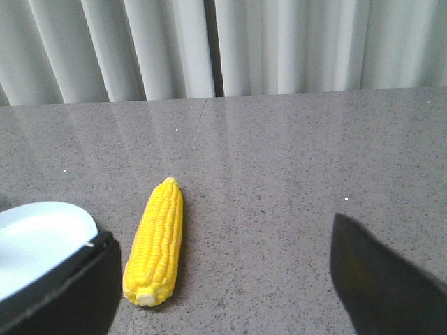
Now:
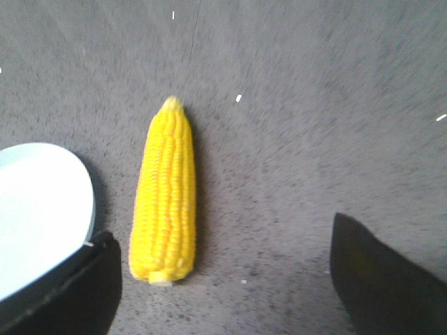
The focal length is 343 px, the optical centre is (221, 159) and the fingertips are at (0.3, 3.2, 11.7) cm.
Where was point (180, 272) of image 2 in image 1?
[162, 294]
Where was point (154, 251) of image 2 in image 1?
[146, 268]
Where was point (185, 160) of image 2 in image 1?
[177, 215]
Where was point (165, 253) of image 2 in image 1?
[154, 271]
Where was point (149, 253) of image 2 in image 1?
[142, 269]
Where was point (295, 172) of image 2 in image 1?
[259, 234]
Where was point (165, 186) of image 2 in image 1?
[160, 227]
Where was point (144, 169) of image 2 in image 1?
[144, 218]
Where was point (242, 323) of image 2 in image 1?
out of view
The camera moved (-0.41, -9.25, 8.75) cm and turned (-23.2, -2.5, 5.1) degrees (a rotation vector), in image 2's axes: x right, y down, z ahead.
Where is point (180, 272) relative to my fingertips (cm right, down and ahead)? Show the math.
Match in image 1: (162, 294)
Lens distortion: small
Without the rotation = (162, 294) rotated by (23.2, 2.5, -5.1) degrees = (186, 152)
Shift in y = 152 - 272 = -120 px
Pixels from centre = 152 - 159 = -7 px
Depth = (focal length * move down - pixels from centre * move ahead) / shift = (343 * (-9.25) - (-7) * 8.75) / (-120) = (-3172.75 - (-61.25)) / (-120) = -3111.5 / (-120) = 25.9 cm
Right of the camera = (x - centre x) * depth / focal length = (180 - 221) * 25.9 / 343 = -3.1 cm
Down from the camera = (y - centre y) * depth / focal length = (272 - 159) * 25.9 / 343 = 8.5 cm
Offset = (right, down, depth) - fingertips = (-3.1, 8.5, 25.9) - (0.3, 3.2, 11.7) = (-3.4, 5.3, 14.2) cm
Between the fingers? no
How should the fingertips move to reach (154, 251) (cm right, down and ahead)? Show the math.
Match in image 1: (146, 268)
Lens distortion: small
Without the rotation = (146, 268) rotated by (23.2, 2.5, -5.1) degrees = (168, 131)
Shift in y = 131 - 251 = -120 px
Pixels from centre = 131 - 159 = -28 px
Depth = (focal length * move down - pixels from centre * move ahead) / shift = (343 * (-9.25) - (-28) * 8.75) / (-120) = (-3172.75 - (-245)) / (-120) = -2927.75 / (-120) = 24.4 cm
Right of the camera = (x - centre x) * depth / focal length = (154 - 221) * 24.4 / 343 = -4.8 cm
Down from the camera = (y - centre y) * depth / focal length = (251 - 159) * 24.4 / 343 = 6.5 cm
Offset = (right, down, depth) - fingertips = (-4.8, 6.5, 24.4) - (0.3, 3.2, 11.7) = (-5.1, 3.3, 12.7) cm
Between the fingers? no
